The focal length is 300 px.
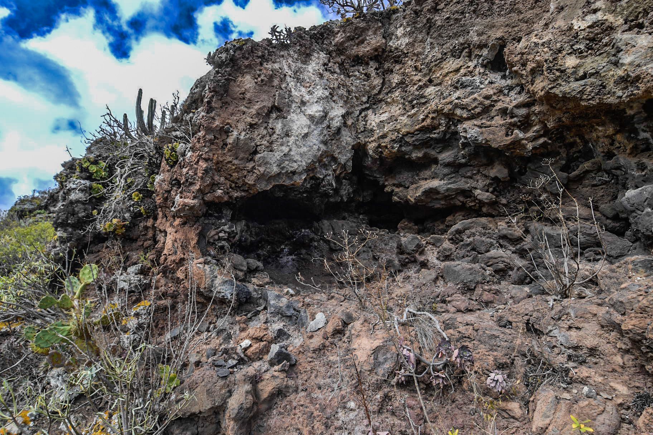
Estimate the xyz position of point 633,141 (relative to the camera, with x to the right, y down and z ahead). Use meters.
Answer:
(3.50, -0.87, 3.40)

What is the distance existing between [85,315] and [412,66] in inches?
213

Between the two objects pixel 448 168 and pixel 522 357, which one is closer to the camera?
pixel 522 357

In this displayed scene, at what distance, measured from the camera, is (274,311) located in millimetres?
3803

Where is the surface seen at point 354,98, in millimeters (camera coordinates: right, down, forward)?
(491, -2112, 5273)

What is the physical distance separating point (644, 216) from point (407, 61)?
376 centimetres

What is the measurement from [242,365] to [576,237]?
423cm

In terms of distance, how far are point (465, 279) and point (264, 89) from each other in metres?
3.95

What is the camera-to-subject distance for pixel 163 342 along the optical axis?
357 centimetres

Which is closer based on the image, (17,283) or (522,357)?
(522,357)

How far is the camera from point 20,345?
3.66 metres

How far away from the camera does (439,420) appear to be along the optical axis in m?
2.46

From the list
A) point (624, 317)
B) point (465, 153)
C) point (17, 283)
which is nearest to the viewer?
point (624, 317)

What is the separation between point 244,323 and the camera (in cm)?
369

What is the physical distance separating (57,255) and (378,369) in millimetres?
4803

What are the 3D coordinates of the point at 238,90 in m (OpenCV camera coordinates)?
(-1.32, -1.90, 4.45)

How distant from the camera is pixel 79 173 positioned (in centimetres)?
481

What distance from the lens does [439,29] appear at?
4691 mm

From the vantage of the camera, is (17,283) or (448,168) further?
(448,168)

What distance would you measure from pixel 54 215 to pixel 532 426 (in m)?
6.37

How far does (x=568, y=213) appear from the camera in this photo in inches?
153

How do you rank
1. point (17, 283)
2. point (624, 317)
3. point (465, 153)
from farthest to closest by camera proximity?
point (465, 153), point (17, 283), point (624, 317)

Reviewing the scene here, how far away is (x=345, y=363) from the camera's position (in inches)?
123
